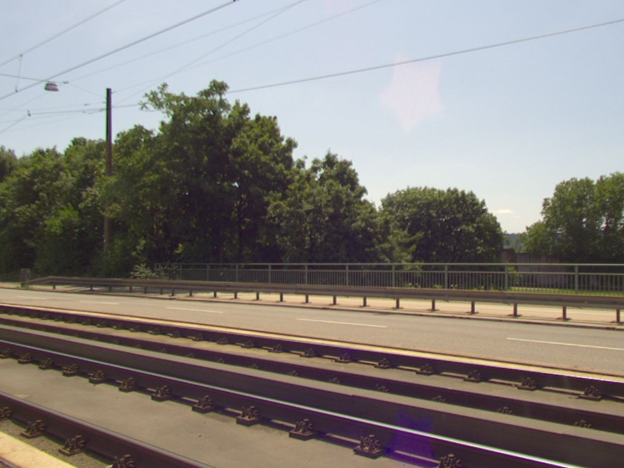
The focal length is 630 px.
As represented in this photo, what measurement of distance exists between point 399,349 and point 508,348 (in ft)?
6.88

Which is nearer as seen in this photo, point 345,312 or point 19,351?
point 19,351

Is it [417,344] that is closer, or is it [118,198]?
[417,344]

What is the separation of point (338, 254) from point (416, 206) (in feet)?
140

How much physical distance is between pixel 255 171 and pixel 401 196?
44893 millimetres

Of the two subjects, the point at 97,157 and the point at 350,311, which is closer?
the point at 350,311

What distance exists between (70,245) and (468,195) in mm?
47159

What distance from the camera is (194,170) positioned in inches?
1329

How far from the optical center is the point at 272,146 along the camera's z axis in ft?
123

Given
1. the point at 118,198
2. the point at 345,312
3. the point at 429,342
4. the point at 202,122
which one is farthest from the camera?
the point at 118,198

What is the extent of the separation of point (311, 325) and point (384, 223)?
668 inches

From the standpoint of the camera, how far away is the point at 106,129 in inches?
1594

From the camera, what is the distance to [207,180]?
1434 inches

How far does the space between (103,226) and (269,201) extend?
46.3ft

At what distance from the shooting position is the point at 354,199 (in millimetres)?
32116

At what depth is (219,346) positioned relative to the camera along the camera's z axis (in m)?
11.1

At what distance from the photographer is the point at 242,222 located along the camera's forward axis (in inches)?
1470

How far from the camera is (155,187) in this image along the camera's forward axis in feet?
111

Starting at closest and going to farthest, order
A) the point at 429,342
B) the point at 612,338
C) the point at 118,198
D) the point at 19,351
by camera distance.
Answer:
the point at 19,351
the point at 429,342
the point at 612,338
the point at 118,198

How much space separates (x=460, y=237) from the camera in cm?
7133

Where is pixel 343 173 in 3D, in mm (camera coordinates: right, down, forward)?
(1872, -3433, 36439)

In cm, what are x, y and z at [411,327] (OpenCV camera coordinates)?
(245, 224, 1536)

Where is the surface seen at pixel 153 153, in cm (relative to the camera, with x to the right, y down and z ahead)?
(-922, -454, 3722)
